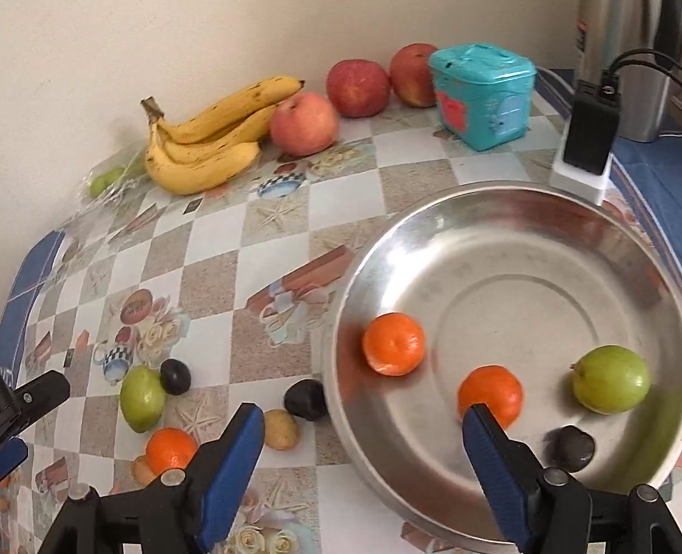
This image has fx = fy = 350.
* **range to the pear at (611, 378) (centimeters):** 13.1
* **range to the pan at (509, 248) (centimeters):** 22.6
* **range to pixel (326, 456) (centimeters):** 18.7
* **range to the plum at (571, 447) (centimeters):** 13.3
